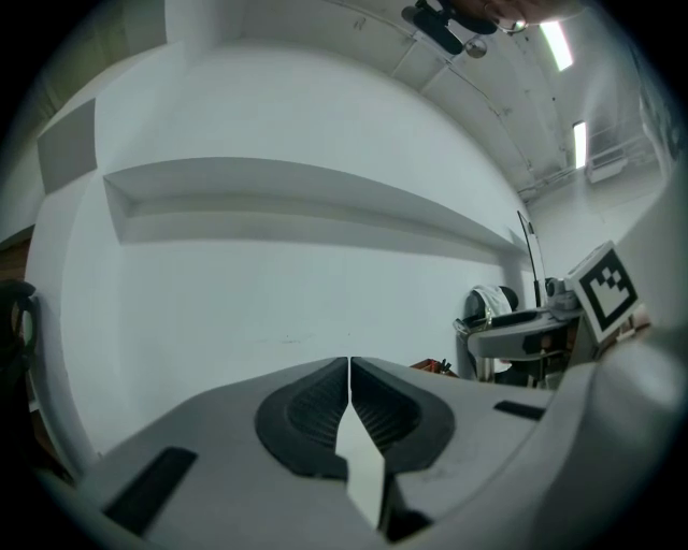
Tell me the distance from the camera to point column 471, row 266. In millimetres, please. Number only.
=> 882
Compare point column 367, row 231 with point column 338, row 156: which one is closer to the camera?
=> point column 338, row 156
nearer the camera? point column 460, row 174 or point column 203, row 302
=> point column 203, row 302
What's the z-distance of point column 289, row 301 from the camera, in millimetres? Number only.
=> 454
